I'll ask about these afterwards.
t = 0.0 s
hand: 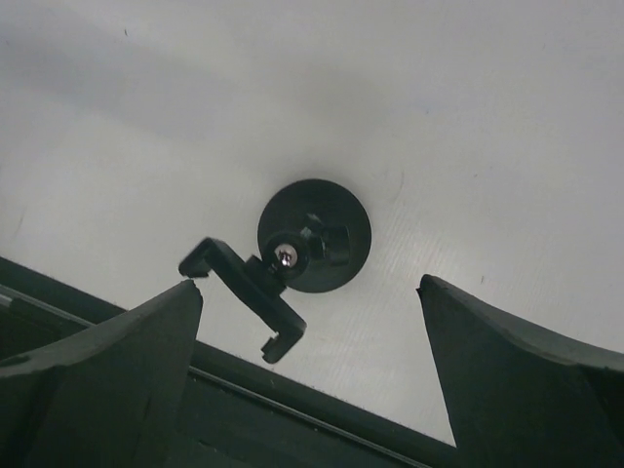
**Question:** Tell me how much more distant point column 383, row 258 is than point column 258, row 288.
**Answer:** 18.4 centimeters

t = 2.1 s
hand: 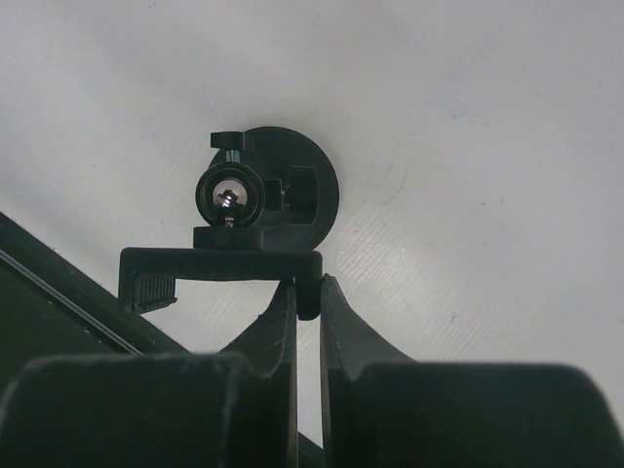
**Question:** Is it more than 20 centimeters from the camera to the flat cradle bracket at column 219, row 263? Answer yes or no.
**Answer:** No

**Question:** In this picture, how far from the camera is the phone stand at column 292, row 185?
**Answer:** 28.8 centimeters

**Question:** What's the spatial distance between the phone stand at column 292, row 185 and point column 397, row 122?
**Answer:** 10.6 centimeters

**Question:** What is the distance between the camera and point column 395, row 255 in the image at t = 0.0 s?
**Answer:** 37.7 centimeters

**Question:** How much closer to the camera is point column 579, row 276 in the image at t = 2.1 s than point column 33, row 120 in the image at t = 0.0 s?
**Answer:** 7.1 centimeters

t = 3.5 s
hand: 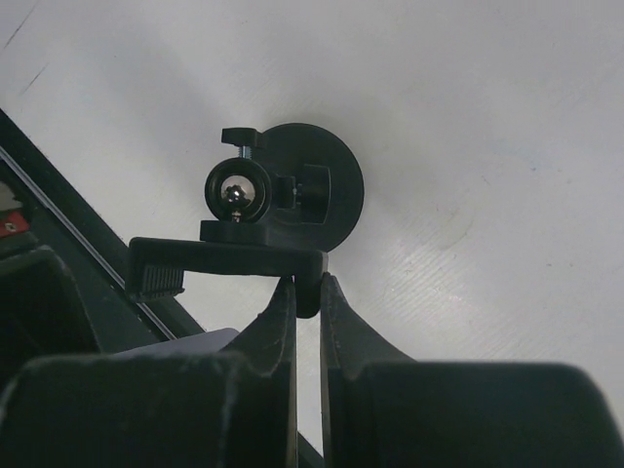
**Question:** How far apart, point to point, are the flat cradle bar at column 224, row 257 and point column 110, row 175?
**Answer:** 26.1 centimeters

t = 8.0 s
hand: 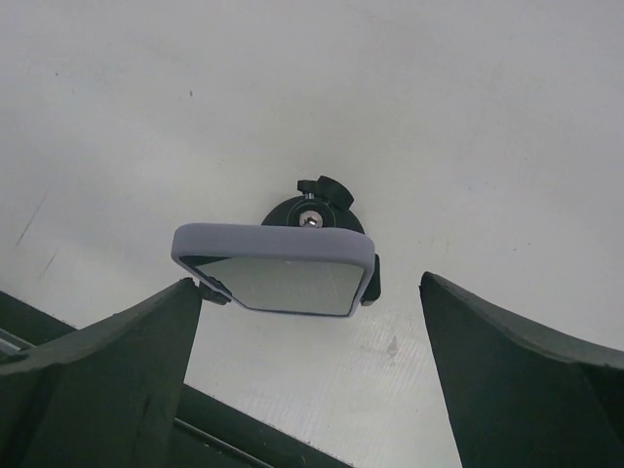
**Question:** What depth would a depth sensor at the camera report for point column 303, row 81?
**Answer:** 42.0 centimeters

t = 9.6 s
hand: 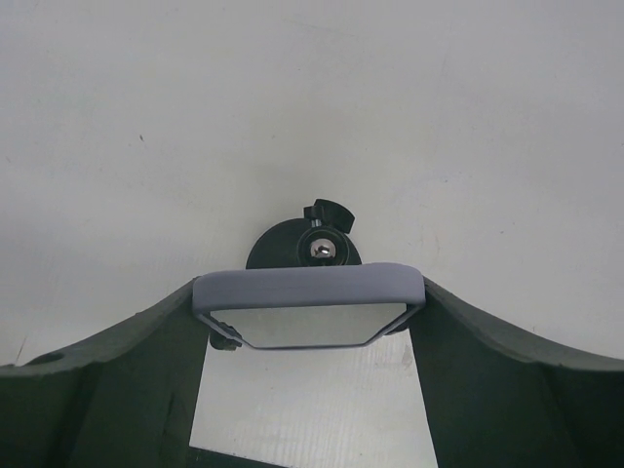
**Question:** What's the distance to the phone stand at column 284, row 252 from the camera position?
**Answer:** 36.1 centimeters

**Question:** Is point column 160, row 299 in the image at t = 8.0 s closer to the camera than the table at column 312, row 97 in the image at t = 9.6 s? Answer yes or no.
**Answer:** Yes

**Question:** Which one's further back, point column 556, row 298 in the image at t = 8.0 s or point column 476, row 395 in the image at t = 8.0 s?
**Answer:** Point column 556, row 298 in the image at t = 8.0 s

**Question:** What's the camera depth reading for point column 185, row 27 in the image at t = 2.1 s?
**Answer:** 30.7 centimeters

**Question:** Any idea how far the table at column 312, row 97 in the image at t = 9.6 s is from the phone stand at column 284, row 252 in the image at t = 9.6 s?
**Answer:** 17.1 centimeters

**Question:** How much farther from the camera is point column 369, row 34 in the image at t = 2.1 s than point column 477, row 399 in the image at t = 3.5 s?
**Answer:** 27.7 centimeters

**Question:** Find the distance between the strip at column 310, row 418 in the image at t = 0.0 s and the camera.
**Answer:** 39.0 centimeters

